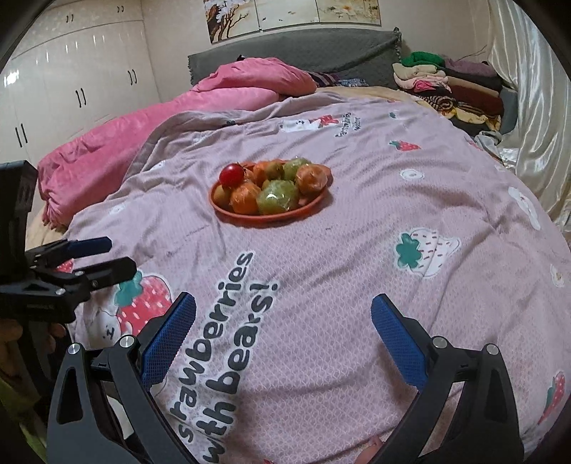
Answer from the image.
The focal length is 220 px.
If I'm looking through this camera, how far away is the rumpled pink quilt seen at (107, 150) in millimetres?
That's 389 millimeters.
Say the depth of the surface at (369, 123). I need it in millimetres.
Its depth is about 476 millimeters.
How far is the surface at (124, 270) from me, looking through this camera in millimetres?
Roughly 129 millimeters from the viewpoint.
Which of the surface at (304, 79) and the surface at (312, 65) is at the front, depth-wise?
The nearer one is the surface at (304, 79).
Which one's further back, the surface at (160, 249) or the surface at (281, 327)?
The surface at (160, 249), I'd say.
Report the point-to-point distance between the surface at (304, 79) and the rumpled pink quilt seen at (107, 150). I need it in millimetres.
About 954 millimeters.
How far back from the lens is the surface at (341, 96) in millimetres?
Around 732 millimeters.
